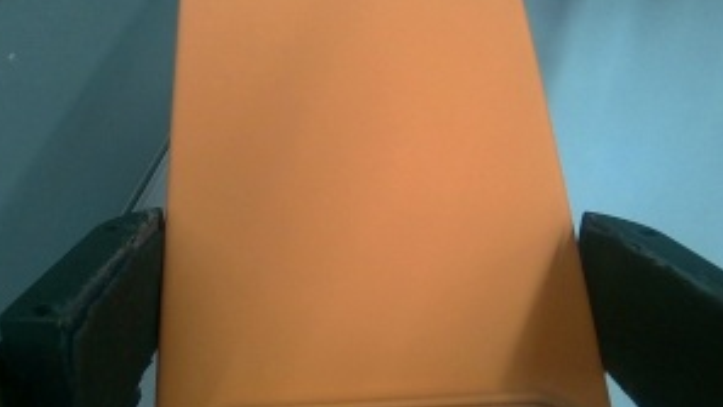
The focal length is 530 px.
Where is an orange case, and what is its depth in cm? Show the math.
Position in the image: (378, 322)
Endpoints: (169, 209), (566, 206)
Apparent span = sqrt((566 - 169)**2 + (209 - 206)**2) = 397 px
Real span ~ 6.6 cm
Depth = focal length * real span / apparent span = 530 * 6.6 / 397 = 8.8 cm
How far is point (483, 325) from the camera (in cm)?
8.3
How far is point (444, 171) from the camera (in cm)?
8.9
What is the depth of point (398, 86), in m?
0.094
